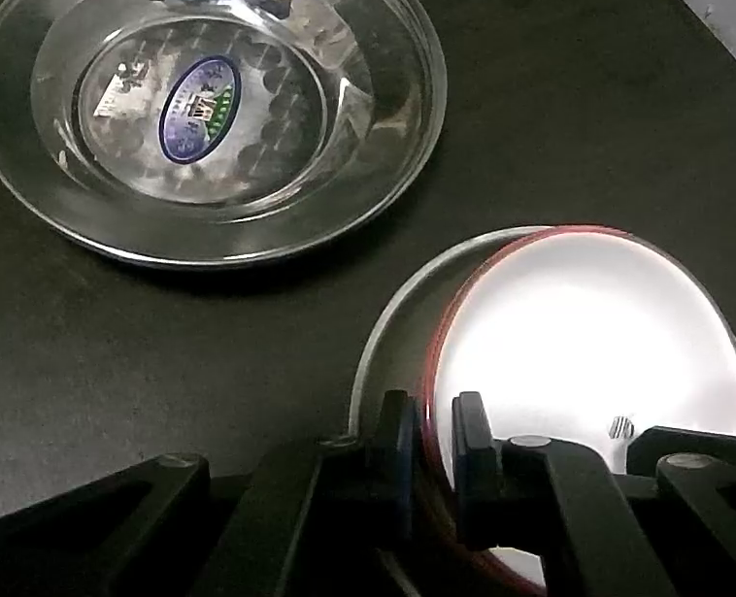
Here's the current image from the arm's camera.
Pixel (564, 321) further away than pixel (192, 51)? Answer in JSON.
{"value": false}

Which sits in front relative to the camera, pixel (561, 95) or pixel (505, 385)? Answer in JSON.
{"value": "pixel (505, 385)"}

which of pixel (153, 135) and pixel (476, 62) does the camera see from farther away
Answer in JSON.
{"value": "pixel (476, 62)"}

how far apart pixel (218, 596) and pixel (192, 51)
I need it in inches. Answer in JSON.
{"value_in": 9.1}

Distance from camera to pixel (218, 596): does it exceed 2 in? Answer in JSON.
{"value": true}

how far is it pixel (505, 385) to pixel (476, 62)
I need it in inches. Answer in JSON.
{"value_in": 6.9}

